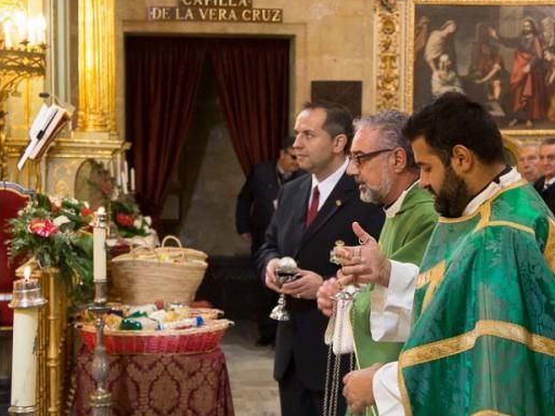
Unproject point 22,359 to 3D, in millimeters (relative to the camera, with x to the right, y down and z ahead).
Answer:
(-529, 314, 2613)

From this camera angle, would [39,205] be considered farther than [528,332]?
Yes

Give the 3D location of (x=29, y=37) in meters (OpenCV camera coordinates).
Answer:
(-1.44, -0.99, 7.37)

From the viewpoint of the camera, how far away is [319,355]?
4474 mm

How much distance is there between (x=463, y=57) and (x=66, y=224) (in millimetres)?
7907

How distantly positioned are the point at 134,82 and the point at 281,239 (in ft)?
24.1

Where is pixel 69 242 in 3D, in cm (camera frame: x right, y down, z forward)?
(-87, 14, 532)

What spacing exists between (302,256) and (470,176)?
1643 mm

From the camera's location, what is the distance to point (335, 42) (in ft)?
37.9

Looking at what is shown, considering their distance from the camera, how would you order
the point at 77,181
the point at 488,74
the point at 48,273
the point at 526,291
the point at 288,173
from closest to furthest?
the point at 526,291, the point at 48,273, the point at 77,181, the point at 288,173, the point at 488,74

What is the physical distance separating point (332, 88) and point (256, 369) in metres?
3.05

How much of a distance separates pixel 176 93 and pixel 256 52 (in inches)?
33.6

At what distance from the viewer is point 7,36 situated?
7.27 meters

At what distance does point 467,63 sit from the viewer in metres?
12.6

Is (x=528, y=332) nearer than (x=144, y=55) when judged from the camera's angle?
Yes

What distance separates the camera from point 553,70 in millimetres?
12613

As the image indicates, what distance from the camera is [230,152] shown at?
12654 mm

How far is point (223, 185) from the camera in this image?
12.7 meters

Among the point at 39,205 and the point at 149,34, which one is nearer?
the point at 39,205

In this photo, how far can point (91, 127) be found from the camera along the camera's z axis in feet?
29.7

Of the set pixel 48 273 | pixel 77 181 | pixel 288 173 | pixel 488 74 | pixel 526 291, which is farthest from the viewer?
pixel 488 74

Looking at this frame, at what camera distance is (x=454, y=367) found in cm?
283

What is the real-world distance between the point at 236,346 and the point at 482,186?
321 inches
